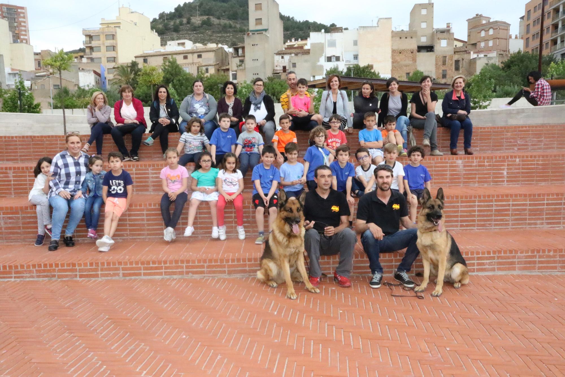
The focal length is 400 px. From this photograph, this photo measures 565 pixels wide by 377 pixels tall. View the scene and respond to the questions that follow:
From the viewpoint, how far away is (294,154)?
606 centimetres

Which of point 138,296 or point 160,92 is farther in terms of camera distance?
point 160,92

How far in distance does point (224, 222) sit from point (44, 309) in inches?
109

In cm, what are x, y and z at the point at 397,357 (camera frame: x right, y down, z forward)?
(94, 139, 325)

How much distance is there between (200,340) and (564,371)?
2931mm

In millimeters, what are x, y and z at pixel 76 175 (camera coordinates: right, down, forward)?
(-3253, -212, 6266)

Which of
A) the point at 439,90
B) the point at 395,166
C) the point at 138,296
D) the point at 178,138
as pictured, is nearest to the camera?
the point at 138,296

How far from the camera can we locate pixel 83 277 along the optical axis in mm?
5234

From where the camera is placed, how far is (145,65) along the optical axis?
50.8 metres

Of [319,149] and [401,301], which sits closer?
[401,301]

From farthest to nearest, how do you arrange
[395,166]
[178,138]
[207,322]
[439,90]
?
[439,90], [178,138], [395,166], [207,322]

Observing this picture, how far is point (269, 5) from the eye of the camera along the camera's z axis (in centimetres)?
6744

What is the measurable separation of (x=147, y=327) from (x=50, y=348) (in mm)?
811

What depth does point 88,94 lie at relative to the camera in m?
44.9

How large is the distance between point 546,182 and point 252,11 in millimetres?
68254

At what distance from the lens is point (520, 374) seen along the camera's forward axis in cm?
298

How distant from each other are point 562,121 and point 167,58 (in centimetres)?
6544

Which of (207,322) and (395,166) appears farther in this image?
(395,166)

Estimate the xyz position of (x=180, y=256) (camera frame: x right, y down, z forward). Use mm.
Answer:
(-1389, 925, 5375)

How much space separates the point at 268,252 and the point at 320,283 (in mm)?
782

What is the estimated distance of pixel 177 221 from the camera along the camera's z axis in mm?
6258

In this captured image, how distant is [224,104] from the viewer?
8.39 metres

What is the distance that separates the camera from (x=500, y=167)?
24.8 ft
